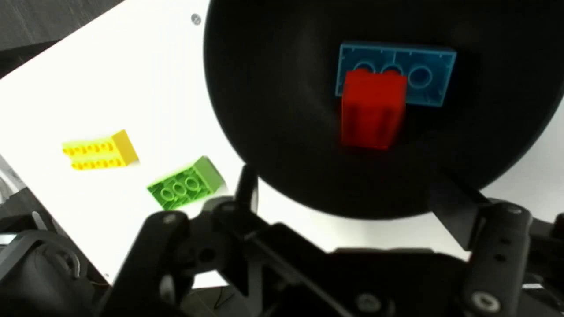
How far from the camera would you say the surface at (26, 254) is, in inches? approx. 42.5 in
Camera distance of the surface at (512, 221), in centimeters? approx. 10.6 cm
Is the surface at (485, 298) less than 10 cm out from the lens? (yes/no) yes
